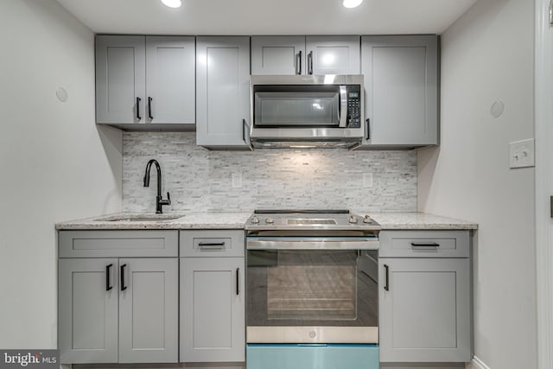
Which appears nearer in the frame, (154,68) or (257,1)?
(257,1)

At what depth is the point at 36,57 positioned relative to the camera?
1599mm

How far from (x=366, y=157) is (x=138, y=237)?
1846mm

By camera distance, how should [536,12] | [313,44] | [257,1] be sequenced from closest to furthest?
[536,12] < [257,1] < [313,44]

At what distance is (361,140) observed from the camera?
2.07 m

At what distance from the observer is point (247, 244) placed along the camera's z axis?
1.77 meters

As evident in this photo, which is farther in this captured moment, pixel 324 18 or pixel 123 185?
pixel 123 185

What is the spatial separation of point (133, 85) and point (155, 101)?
199 mm

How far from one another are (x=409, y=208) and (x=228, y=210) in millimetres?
1542

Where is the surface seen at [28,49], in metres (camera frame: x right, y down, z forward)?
(-1.34, -0.73, 1.54)

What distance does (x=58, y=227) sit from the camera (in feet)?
5.63

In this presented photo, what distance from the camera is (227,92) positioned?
2096mm

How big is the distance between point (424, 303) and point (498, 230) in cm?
60

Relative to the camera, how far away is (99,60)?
2.08m

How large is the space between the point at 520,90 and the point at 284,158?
155 cm

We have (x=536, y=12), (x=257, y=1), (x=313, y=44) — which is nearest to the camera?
(x=536, y=12)

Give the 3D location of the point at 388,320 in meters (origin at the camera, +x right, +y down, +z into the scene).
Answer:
(0.69, 0.84, 1.77)

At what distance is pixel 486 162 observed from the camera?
1.64 m

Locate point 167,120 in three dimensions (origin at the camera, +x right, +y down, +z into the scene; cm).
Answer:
(-80, -47, 210)

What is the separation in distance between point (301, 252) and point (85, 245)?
132 cm

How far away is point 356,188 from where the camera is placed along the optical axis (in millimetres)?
2449

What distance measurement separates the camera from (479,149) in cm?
169

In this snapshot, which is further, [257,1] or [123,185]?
[123,185]
